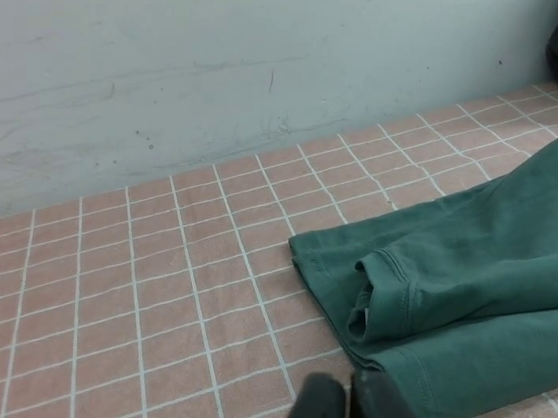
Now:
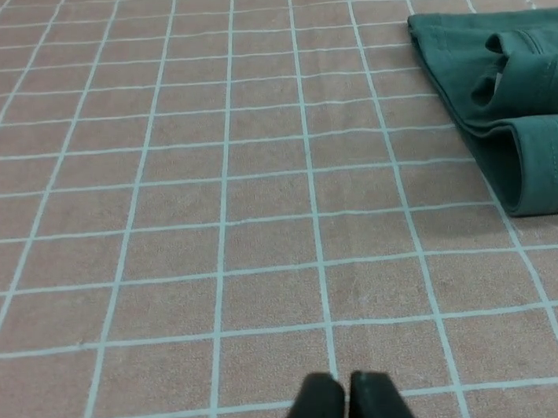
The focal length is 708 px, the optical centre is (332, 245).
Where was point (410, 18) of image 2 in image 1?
[290, 239]
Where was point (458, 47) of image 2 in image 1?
[335, 264]
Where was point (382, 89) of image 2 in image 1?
[276, 321]
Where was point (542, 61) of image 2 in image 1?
[397, 297]
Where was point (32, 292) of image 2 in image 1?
out of view
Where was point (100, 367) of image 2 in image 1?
out of view
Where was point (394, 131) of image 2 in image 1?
[292, 366]
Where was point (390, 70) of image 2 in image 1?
[281, 297]
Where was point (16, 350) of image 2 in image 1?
out of view
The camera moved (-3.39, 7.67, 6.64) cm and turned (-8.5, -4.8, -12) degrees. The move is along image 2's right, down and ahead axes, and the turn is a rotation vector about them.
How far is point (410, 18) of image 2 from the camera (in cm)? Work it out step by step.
Match in image 1: (290, 239)
Lens distortion: small
Without the rotation = (290, 239) rotated by (8.5, 4.8, 12) degrees = (362, 131)
Disparity in y = 131 - 18 = 113 px
Pixels from centre = 131 - 245 = -114 px
Depth = (focal length × move down - pixels from centre × move ahead) / disparity = (708 × 7.67 - (-114) × 6.64) / 113 = (5430.36 - (-756.96)) / 113 = 6187.32 / 113 = 54.8 cm
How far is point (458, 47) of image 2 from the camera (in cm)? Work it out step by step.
Match in image 1: (335, 264)
Lens distortion: small
Without the rotation = (335, 264) rotated by (8.5, 4.8, 12) degrees = (401, 166)
Disparity in y = 166 - 47 = 119 px
Pixels from centre = 166 - 245 = -79 px
Depth = (focal length × move down - pixels from centre × move ahead) / disparity = (708 × 7.67 - (-79) × 6.64) / 119 = (5430.36 - (-524.56)) / 119 = 5954.92 / 119 = 50.0 cm
